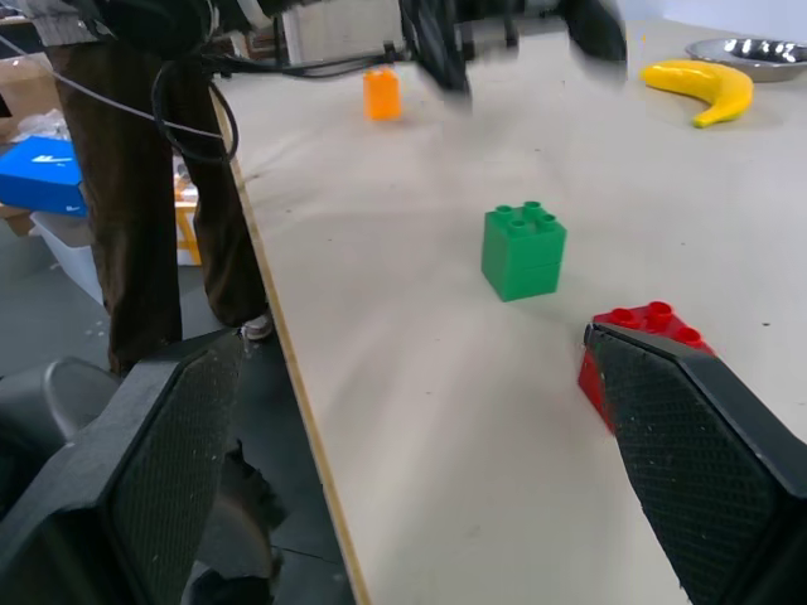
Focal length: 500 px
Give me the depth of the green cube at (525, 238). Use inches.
9.6
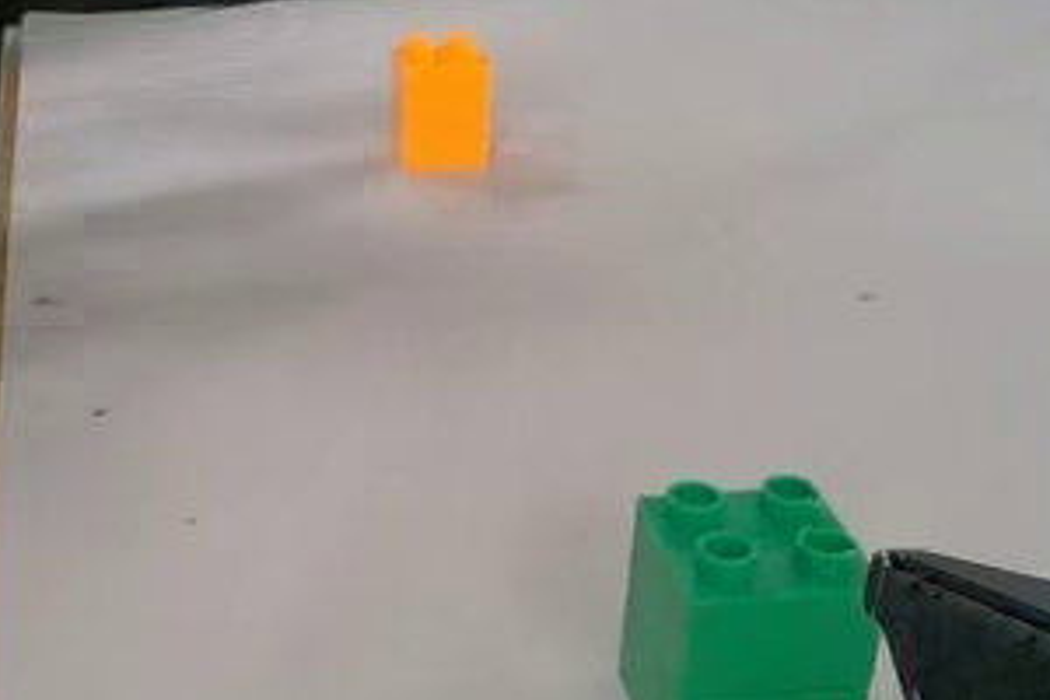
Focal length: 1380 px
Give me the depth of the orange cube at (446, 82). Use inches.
19.0
